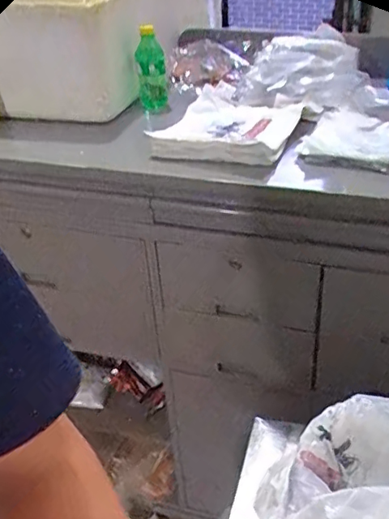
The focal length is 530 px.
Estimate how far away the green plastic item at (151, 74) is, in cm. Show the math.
Edges: (146, 24), (157, 113)
Real size ≈ 18.9 cm
Size in pixels = √((157 - 146)² + (113 - 24)²) = 90 px
Distance from the camera = focal length × real size / size in pixels = 530 × 18.9 / 90 = 111.3 cm
